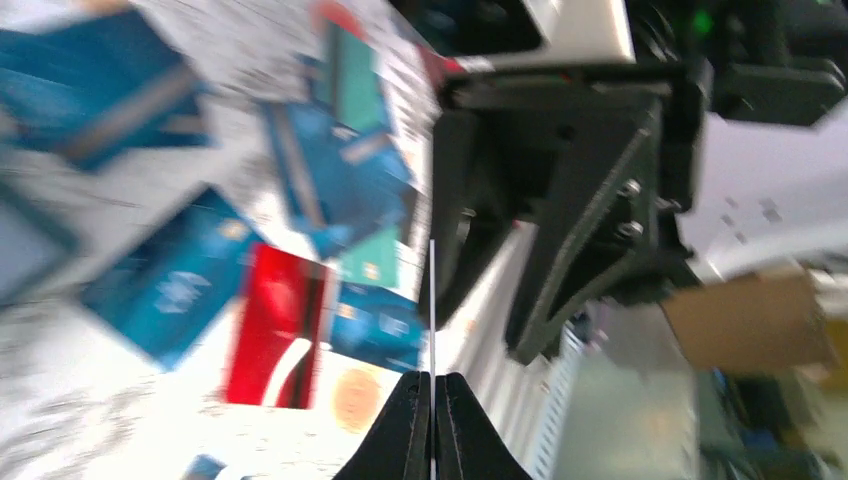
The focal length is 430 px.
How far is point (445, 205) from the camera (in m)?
0.151
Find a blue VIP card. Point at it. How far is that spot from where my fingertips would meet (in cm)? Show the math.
Where the fingertips would meet: pixel (434, 395), depth ≈ 9.5 cm
Blue VIP card: pixel (163, 290), depth ≈ 20.3 cm
Ahead = object depth − fingertip depth = 20.3 − 9.5 = 10.8 cm
Right of the fingertips ≈ -12.6 cm
Down from the fingertips ≈ -1.0 cm
Total distance = √(ahead² + right² + down²) = √(10.8² + (-12.6)² + (-1.0)²) = 16.6 cm
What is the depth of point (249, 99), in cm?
26.3
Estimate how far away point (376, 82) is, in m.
0.357
